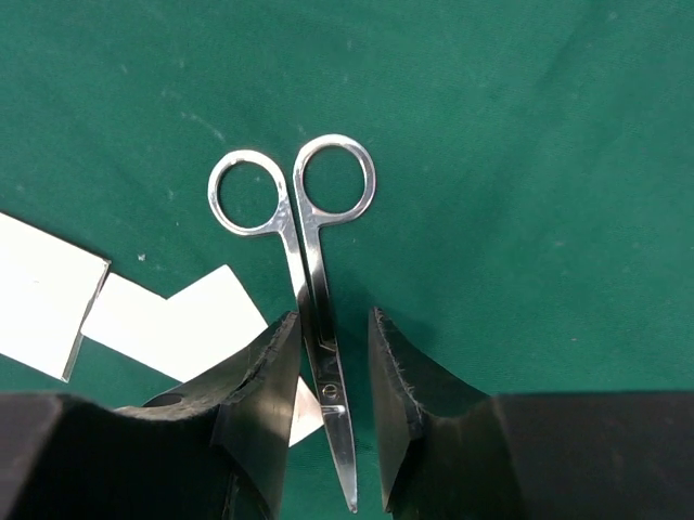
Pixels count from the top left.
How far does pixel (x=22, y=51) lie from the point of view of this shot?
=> approx. 128 millimeters
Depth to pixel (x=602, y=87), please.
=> approx. 123 millimeters
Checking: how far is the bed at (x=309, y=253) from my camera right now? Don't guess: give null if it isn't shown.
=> null
